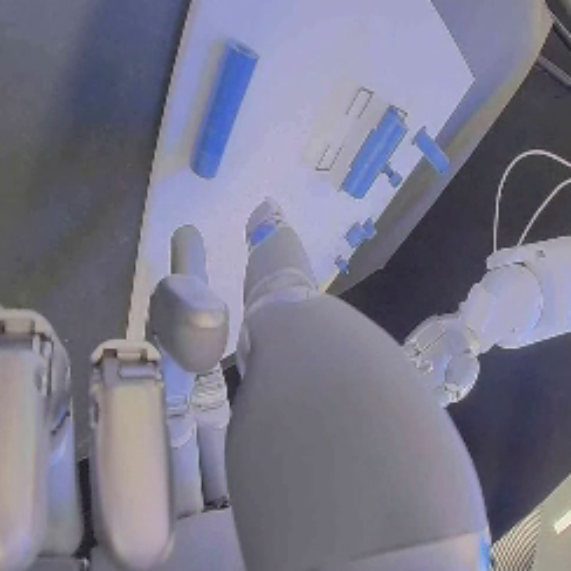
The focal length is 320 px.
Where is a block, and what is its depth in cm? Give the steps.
Pixel: (375, 148)
Endpoints: (348, 194), (400, 113)
Span in the image = √((400 - 348)² + (194 - 113)²) = 96 px
Actual span ≈ 6.4 cm
Distance from the camera = focal length × actual span / span in the image = 320 × 6.4 / 96 = 21.3 cm
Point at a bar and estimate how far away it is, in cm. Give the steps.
Pixel: (225, 108)
Endpoints: (196, 172), (243, 47)
Span in the image = √((243 - 196)² + (172 - 47)²) = 134 px
Actual span ≈ 4.9 cm
Distance from the camera = focal length × actual span / span in the image = 320 × 4.9 / 134 = 11.7 cm
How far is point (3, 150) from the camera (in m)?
0.084
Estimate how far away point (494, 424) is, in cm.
92.9
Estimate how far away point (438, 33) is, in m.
0.190
